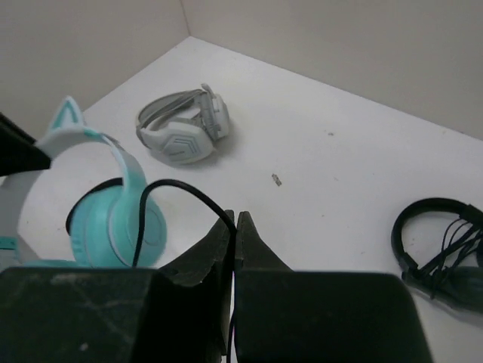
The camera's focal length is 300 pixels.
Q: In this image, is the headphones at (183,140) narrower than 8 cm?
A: No
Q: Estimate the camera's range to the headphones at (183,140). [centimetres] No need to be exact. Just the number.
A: 57
